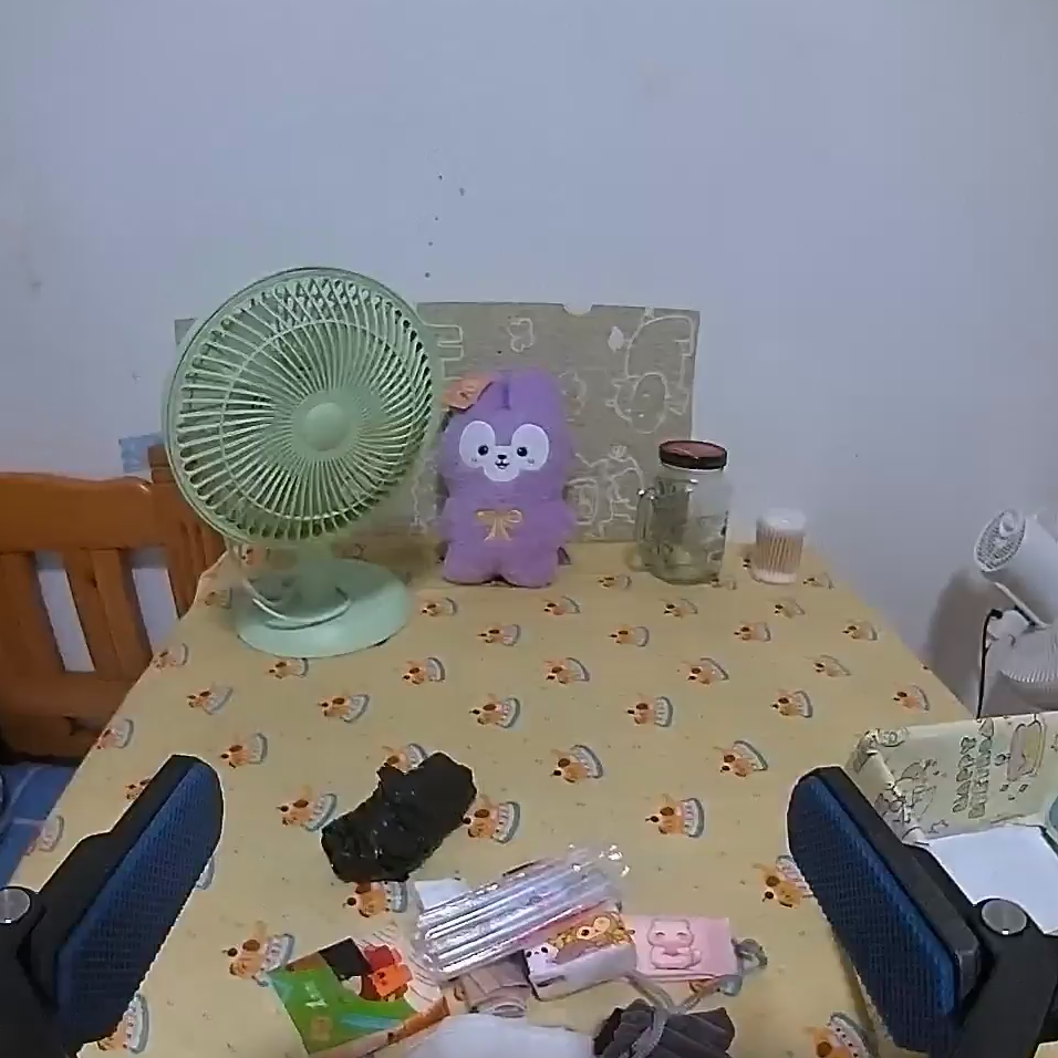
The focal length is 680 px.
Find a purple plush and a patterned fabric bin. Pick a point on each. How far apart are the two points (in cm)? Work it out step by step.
Purple plush: at (504, 449), depth ≈ 67.5 cm
Patterned fabric bin: at (940, 779), depth ≈ 31.5 cm
Offset across the image ≈ 34.2 cm
Depth offset = 67.5 - 31.5 = 36.0 cm
Total distance = sqrt(offset across the image^2 + depth offset^2) = sqrt(34.2^2 + 36.0^2) = 49.7 cm
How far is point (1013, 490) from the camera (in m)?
0.80
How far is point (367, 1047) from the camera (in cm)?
24.4
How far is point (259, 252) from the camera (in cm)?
64.8
